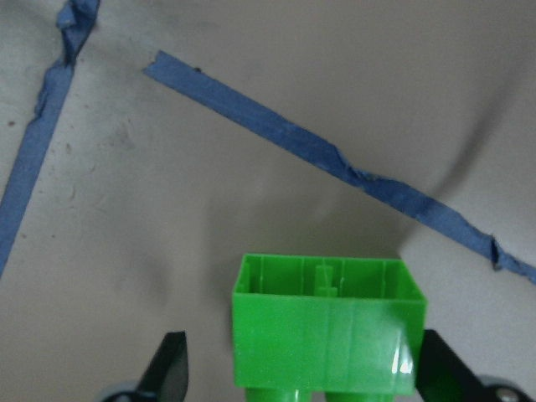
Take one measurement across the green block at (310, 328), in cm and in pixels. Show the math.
True span ≈ 6.2 cm
Endpoints: (233, 328), (423, 328)
Apparent span = 423 - 233 = 190 px
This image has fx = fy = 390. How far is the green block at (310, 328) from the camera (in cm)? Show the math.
Depth = focal length · true span / apparent span = 390 · 6.2 / 190 = 12.7 cm
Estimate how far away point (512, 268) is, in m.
0.152
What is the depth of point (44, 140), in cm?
14.9
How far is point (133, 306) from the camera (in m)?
0.167
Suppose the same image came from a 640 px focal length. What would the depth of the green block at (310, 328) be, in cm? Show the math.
Depth = focal length · true span / apparent span = 640 · 6.2 / 190 = 20.9 cm
